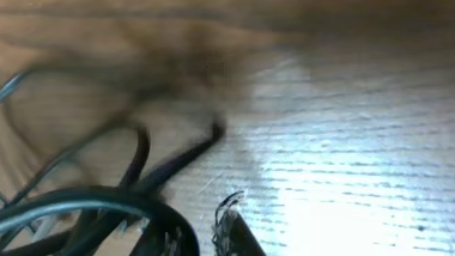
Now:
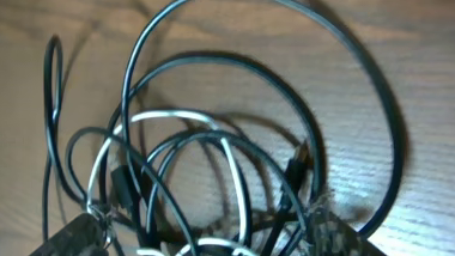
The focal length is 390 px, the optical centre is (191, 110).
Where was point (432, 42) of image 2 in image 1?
[319, 41]
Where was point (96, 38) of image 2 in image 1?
out of view
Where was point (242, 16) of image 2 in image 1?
[110, 33]
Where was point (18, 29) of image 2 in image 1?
out of view
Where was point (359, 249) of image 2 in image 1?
on the gripper
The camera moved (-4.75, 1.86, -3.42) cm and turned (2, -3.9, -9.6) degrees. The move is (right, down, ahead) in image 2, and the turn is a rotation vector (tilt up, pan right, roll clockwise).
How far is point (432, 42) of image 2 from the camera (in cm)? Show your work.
Match in image 1: (319, 41)
Lens distortion: small
Without the rotation = (319, 41) rotated by (-2, 3.9, 9.6) degrees = (357, 78)
Disparity in x = 357 - 432 = -75 px
Pixels from centre = 357 - 191 = 166 px
Depth = (focal length * move right - pixels from centre * move ahead) / disparity = (390 * (-4.75) - 166 * (-3.42)) / (-75) = (-1852.5 - (-567.72)) / (-75) = -1284.78 / (-75) = 17.1 cm
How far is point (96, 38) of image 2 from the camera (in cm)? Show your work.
Match in image 1: out of view, so can't triangulate
Estimated depth: about 28.4 cm
